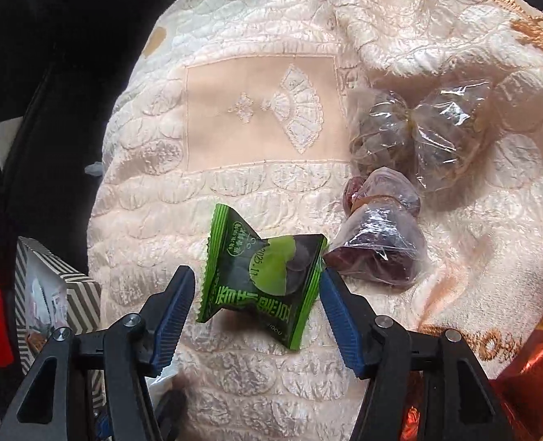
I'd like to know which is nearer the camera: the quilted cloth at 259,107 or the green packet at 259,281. green packet
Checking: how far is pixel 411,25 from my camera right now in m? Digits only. 0.148
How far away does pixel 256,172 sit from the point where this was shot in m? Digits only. 0.181
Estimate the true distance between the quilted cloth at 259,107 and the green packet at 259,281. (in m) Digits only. 0.141
